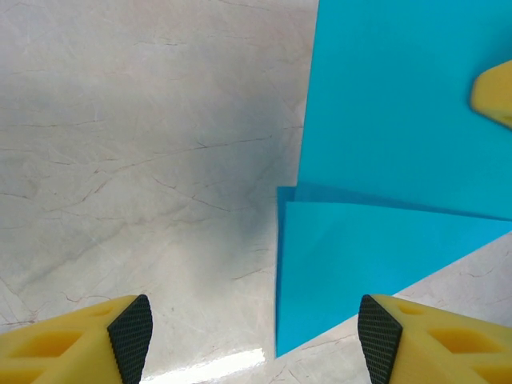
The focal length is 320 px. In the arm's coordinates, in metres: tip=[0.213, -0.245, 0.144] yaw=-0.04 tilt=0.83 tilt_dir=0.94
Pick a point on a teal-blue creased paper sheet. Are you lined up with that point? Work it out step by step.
Teal-blue creased paper sheet: pixel (402, 191)
Where the gripper would land if it went straight down: (149, 285)
Gap right in the image ≈ 0.083 m
Gap up in the image ≈ 0.045 m
Image right, in the arm's axes = (cos(yaw), sin(yaw)) = (cos(-0.04), sin(-0.04)) = (0.999, -0.040)
Image up, in the arm's axes = (-sin(yaw), cos(yaw)) = (0.040, 0.999)
Move = gap right × image right + gap up × image up = 0.083 × (0.999, -0.040) + 0.045 × (0.040, 0.999) = (0.085, 0.042) m
Goal = tip + move = (0.213, -0.245) + (0.085, 0.042) = (0.298, -0.203) m
Distance to move = √(0.085² + 0.042²) = 0.095 m
Lined up (within 0.02 m)? 0.095 ≥ 0.02, so no
